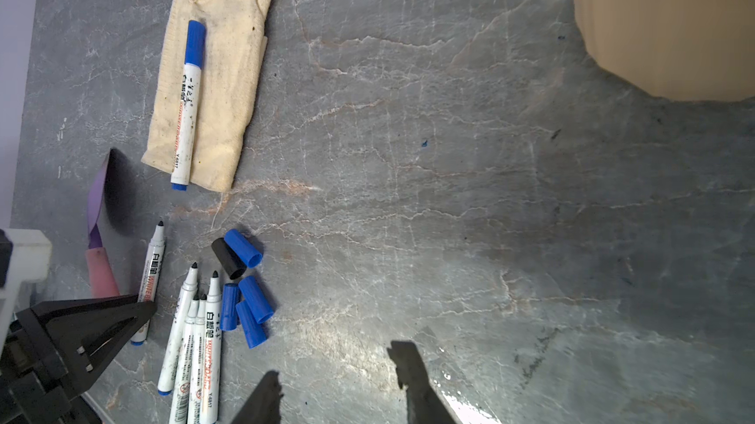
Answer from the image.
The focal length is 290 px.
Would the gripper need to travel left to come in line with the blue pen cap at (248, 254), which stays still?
yes
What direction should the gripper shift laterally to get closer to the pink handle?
left
